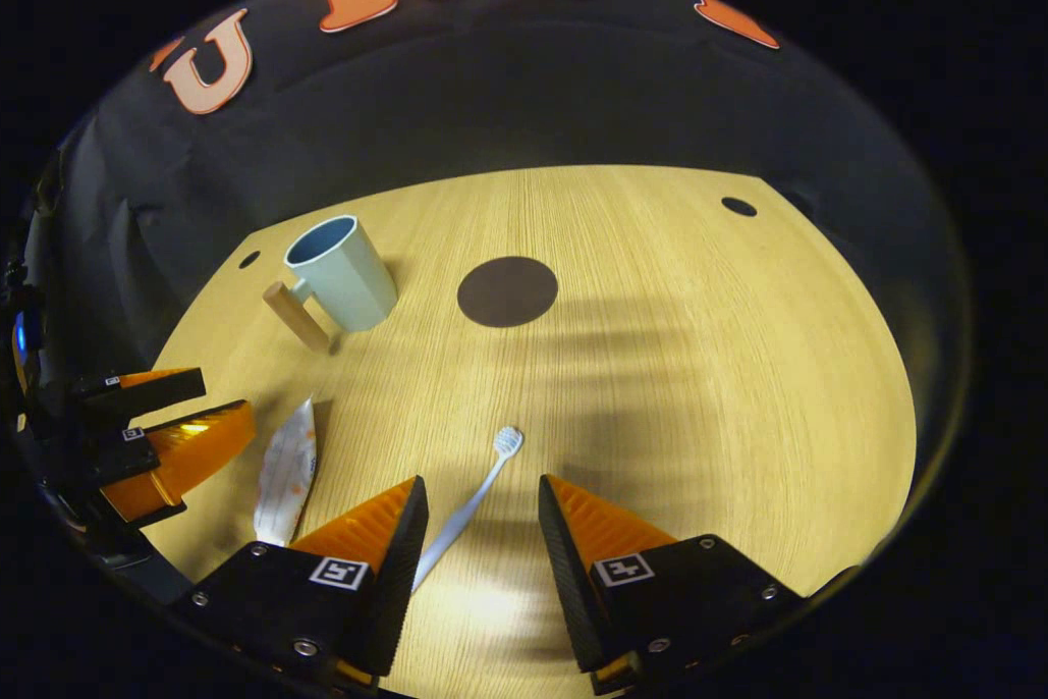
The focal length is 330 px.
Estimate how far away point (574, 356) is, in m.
0.234
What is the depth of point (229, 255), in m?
0.556
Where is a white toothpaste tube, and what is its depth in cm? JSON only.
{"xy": [286, 470], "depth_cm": 19.6}
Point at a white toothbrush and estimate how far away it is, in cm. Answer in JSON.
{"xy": [465, 505], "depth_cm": 18.3}
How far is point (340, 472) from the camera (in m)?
0.215
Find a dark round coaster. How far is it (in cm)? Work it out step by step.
Position in the image: (507, 291)
Edges: (460, 306), (555, 277)
Span in pixels = sqrt((555 - 460)^2 + (306 - 277)^2) = 99 px
True span: about 9.2 cm
Distance = focal length * true span / span in pixels = 330 * 9.2 / 99 = 30.7 cm
